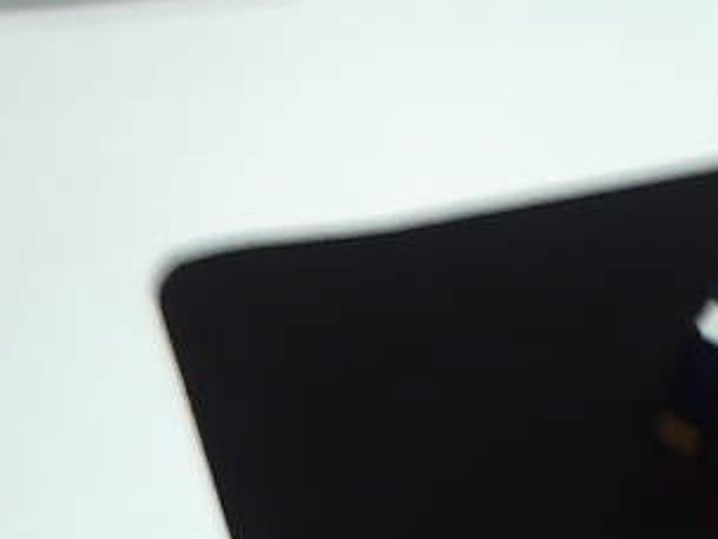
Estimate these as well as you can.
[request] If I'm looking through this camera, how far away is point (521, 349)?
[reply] 42 cm
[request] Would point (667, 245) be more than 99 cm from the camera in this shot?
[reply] no
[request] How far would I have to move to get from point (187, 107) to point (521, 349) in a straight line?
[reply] 21 cm
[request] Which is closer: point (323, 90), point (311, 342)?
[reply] point (311, 342)
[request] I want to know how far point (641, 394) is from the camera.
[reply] 41 cm
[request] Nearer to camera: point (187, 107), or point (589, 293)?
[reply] point (589, 293)
